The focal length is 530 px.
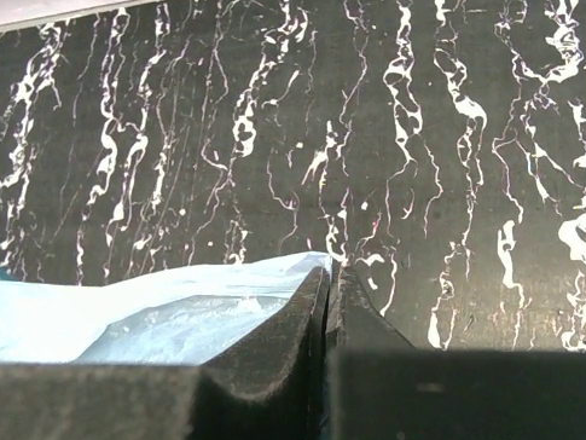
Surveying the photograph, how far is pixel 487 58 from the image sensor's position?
43.5 centimetres

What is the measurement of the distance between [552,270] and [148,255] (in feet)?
1.236

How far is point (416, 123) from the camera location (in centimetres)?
45.0

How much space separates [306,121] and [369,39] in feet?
0.323

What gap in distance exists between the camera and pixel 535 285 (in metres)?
0.376

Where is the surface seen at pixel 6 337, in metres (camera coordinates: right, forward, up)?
(-0.085, 0.167, -0.035)

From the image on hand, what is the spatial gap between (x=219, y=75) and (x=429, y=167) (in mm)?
251

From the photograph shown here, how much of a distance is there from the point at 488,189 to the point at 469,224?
33 mm

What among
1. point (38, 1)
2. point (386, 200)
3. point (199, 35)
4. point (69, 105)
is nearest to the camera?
point (386, 200)

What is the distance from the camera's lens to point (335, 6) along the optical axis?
1.696 feet

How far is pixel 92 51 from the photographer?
652 millimetres

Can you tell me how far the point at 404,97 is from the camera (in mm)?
461

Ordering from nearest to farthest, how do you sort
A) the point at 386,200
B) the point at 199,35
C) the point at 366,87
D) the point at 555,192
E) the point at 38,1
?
the point at 555,192
the point at 386,200
the point at 366,87
the point at 199,35
the point at 38,1

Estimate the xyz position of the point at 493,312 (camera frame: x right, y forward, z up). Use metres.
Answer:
(0.154, 0.386, -0.071)

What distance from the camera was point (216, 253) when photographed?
1.662 ft

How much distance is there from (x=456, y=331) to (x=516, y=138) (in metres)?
0.164

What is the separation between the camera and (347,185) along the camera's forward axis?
0.464 metres

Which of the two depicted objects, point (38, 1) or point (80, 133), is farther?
point (38, 1)

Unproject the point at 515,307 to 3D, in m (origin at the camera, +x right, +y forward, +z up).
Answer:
(0.168, 0.379, -0.067)

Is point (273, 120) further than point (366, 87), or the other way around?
point (273, 120)

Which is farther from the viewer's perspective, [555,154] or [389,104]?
[389,104]

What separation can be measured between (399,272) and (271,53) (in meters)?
0.263

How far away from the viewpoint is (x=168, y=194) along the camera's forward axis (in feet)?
1.802
